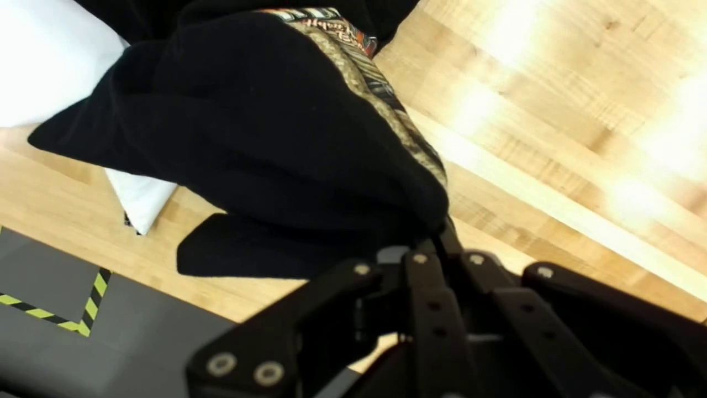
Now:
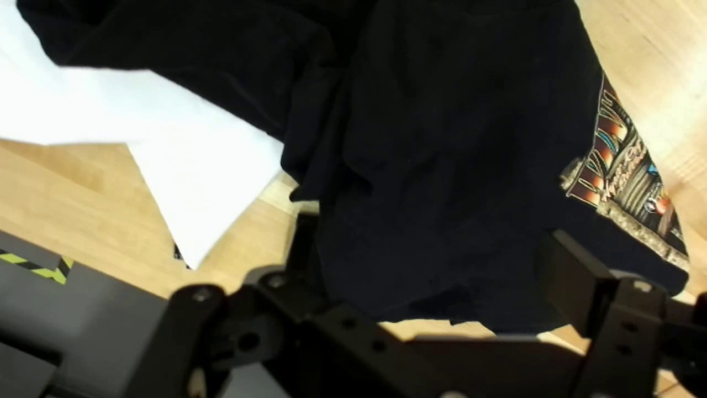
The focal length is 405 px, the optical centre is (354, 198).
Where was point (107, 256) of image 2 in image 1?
[98, 246]
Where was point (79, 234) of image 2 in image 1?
[72, 226]
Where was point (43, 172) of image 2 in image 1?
[40, 169]
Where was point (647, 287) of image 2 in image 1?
on the gripper
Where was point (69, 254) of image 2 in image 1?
[65, 247]
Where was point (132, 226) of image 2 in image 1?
[117, 214]
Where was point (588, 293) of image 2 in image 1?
on the gripper
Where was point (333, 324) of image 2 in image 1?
on the gripper
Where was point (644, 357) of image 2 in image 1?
on the gripper
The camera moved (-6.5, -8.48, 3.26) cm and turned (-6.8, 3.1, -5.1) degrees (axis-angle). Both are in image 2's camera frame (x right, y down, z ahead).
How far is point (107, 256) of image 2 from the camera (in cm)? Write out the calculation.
Same point in image 1: (98, 246)
Lens distortion: small
Without the rotation = (98, 246) rotated by (6.8, -3.1, 5.1) degrees = (66, 174)
Shift in y = 174 - 256 = -82 px
Pixels from centre = 174 - 198 = -24 px
Depth = (focal length * move down - pixels from centre * move ahead) / shift = (405 * (-8.48) - (-24) * 3.26) / (-82) = (-3434.4 - (-78.24)) / (-82) = -3356.16 / (-82) = 40.9 cm
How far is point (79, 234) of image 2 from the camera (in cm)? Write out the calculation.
Same point in image 1: (72, 226)
Lens distortion: small
Without the rotation = (72, 226) rotated by (6.8, -3.1, 5.1) degrees = (38, 151)
Shift in y = 151 - 234 = -83 px
Pixels from centre = 151 - 198 = -47 px
Depth = (focal length * move down - pixels from centre * move ahead) / shift = (405 * (-8.48) - (-47) * 3.26) / (-83) = (-3434.4 - (-153.22)) / (-83) = -3281.18 / (-83) = 39.5 cm
